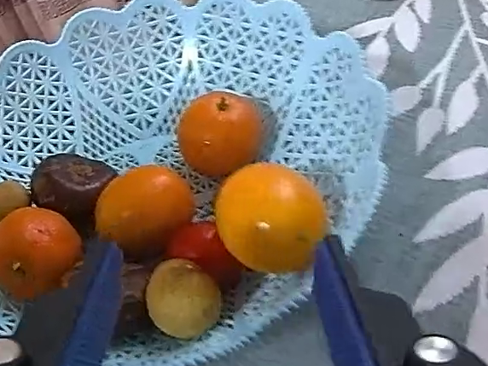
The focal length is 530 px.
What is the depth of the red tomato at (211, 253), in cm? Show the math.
Physical size ≈ 3.0 cm
Edge pixels: (175, 232), (243, 271)
Size in the image = √((243 − 175)² + (271 − 232)²) = 78 px
Depth = focal length × physical size ÷ size in the image = 530 × 3.0 ÷ 78 = 20.4 cm
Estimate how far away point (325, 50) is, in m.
0.232
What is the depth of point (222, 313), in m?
0.181
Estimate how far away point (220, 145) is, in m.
0.233
